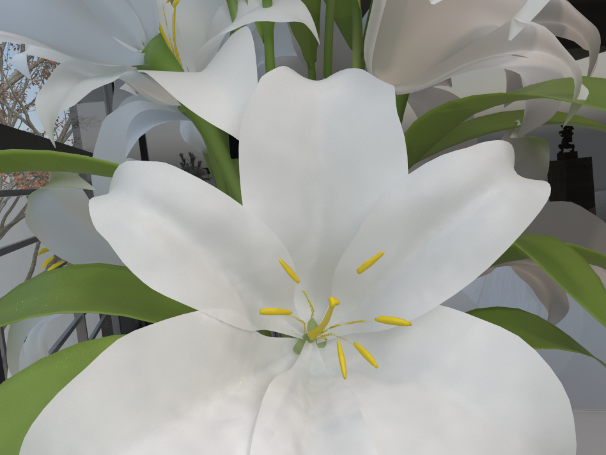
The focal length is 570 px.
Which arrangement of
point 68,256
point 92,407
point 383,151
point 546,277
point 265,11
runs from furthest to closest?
1. point 546,277
2. point 68,256
3. point 265,11
4. point 383,151
5. point 92,407

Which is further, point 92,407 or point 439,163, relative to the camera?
point 439,163

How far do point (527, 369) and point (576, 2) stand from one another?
458 centimetres

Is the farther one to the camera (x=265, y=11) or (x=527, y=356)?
(x=265, y=11)

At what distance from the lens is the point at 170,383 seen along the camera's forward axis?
21 centimetres

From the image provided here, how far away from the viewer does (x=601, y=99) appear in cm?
24

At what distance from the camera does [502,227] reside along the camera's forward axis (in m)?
0.21

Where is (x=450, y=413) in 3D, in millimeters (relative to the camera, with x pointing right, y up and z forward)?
(55, -69, 214)

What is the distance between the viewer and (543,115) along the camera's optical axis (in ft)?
1.07

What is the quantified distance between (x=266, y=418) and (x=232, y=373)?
31mm

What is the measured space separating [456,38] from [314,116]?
7 cm

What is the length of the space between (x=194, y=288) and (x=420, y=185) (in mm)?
96

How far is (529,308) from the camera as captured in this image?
225 centimetres

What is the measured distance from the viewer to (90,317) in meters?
2.45

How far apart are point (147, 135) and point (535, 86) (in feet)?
11.3

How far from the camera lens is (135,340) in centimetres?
20

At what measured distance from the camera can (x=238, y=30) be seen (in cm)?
29

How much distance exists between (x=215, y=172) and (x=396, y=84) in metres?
0.14

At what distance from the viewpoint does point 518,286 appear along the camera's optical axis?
2.32 metres

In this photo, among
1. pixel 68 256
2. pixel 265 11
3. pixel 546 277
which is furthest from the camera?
pixel 546 277

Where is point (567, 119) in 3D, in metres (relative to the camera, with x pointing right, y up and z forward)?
(0.11, 0.05, 0.24)

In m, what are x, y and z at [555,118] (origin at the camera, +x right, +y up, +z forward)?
(0.17, 0.07, 0.39)

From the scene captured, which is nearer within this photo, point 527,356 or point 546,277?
point 527,356
